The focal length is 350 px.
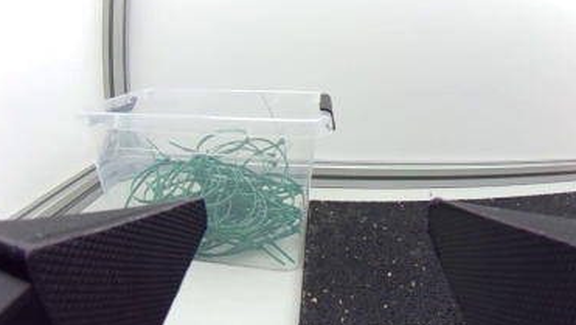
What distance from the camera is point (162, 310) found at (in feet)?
0.29

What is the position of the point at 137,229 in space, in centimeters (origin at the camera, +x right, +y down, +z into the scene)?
(-3.6, 1.7, 7.7)

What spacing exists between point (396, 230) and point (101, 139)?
14.68 inches

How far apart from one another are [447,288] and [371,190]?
0.29 m

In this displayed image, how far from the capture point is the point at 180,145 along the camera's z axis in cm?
33.3

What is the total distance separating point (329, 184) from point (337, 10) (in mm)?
302

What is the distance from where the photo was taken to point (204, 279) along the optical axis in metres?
0.36

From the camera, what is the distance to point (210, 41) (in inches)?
23.34

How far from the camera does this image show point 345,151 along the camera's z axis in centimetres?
63.8

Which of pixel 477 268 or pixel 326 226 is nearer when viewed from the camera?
pixel 477 268

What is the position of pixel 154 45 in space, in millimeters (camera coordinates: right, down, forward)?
(-255, -211, 603)

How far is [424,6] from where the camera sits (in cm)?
54.0

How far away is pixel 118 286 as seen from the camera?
70mm

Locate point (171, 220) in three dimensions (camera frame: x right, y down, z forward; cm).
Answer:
(-3.2, 1.6, 9.3)

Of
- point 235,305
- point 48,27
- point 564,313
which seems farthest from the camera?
point 48,27

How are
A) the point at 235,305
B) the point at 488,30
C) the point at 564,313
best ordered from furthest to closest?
the point at 488,30 > the point at 235,305 > the point at 564,313

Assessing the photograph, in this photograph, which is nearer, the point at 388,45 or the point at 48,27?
the point at 48,27

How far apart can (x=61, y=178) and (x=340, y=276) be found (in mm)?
444

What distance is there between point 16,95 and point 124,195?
216 mm

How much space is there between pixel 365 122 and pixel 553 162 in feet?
1.38

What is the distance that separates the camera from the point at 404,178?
1.974ft

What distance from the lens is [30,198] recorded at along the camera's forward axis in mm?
406
